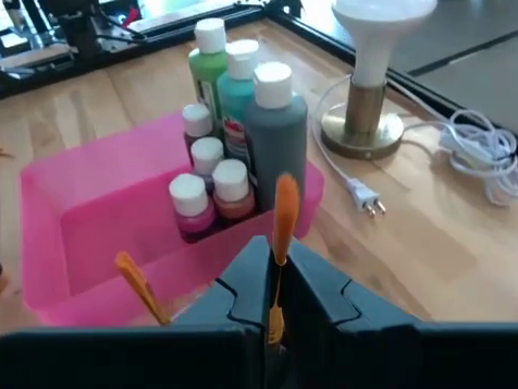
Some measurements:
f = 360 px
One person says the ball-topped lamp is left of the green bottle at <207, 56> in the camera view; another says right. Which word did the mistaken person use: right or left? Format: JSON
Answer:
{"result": "left"}
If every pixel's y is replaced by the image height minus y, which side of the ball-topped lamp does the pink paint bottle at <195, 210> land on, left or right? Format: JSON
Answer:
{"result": "left"}
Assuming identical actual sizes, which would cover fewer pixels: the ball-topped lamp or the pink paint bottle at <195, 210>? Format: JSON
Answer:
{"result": "the ball-topped lamp"}
